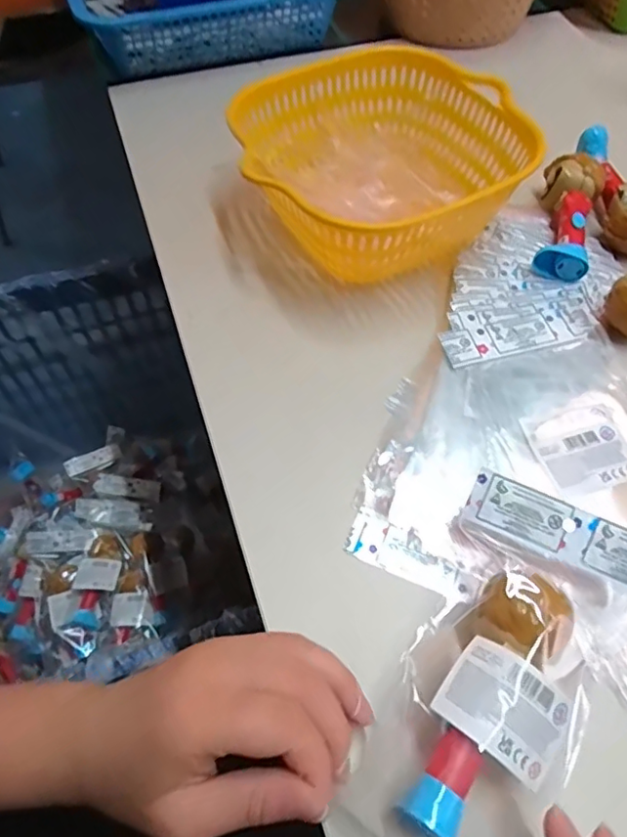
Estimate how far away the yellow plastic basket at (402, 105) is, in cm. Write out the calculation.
Edges: (270, 205), (531, 117)
Real size ≈ 21.4 cm
Size in the image = sqrt((531 - 270)^2 + (205 - 117)^2) = 275 px
Focal length ≈ 570 px
Distance = focal length * real size / size in the image = 570 * 21.4 / 275 = 44.4 cm
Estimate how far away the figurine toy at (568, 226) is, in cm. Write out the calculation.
Edges: (578, 153), (555, 280)
Real size ≈ 9.9 cm
Size in the image = sqrt((578 - 555)^2 + (280 - 153)^2) = 129 px
Distance = focal length * real size / size in the image = 570 * 9.9 / 129 = 43.7 cm
